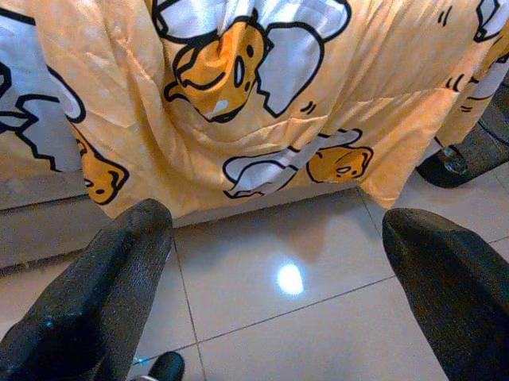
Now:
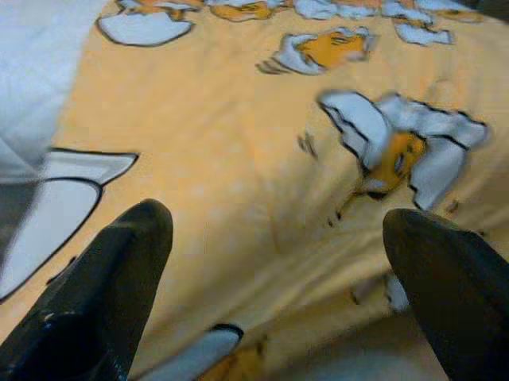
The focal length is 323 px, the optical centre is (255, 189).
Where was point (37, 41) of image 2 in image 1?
out of view
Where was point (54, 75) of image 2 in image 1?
out of view
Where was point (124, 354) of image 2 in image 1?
on the gripper
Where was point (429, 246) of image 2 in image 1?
on the gripper
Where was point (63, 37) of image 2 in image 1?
out of view
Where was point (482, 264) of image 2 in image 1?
on the gripper
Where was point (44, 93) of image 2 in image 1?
out of view
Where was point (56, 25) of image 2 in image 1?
out of view
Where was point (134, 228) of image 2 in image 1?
on the gripper
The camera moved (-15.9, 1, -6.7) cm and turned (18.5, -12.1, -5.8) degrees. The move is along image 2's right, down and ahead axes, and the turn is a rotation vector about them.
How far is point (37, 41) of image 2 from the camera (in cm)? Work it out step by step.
Match in image 1: out of view, so can't triangulate
Depth ≈ 44.1 cm
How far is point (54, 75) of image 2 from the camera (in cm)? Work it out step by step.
Match in image 1: out of view, so can't triangulate
Depth ≈ 40.5 cm
